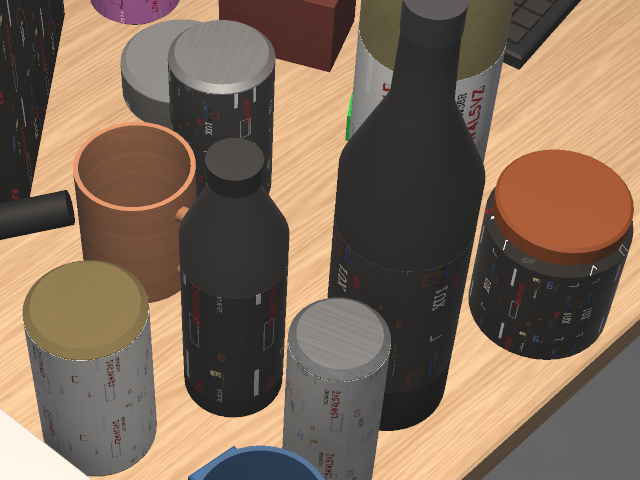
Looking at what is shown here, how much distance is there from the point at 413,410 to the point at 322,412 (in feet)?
0.38

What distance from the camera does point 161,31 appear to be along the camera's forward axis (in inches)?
41.21

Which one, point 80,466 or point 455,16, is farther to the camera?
point 80,466

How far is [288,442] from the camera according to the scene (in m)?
0.81

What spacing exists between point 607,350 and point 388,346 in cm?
22.9

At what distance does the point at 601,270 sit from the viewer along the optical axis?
85.6 cm

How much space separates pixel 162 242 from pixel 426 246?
206 mm

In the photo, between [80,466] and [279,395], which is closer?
[80,466]

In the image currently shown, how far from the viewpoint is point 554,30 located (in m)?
1.12

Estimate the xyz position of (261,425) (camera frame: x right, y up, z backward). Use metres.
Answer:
(-0.035, -0.110, -0.879)

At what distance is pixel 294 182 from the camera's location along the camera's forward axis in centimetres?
100.7

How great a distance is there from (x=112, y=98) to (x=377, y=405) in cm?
37.2

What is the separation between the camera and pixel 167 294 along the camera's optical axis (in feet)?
3.07

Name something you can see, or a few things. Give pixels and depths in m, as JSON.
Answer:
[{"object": "jar", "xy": [550, 254], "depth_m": 0.844}, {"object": "can", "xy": [92, 365], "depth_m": 0.765}]

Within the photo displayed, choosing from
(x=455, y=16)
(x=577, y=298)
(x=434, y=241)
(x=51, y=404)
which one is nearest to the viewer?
(x=455, y=16)

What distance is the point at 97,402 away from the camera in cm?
79.1

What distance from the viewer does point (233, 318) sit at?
2.651 ft

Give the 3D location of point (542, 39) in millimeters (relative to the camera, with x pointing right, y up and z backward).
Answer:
(165, 149, -1101)
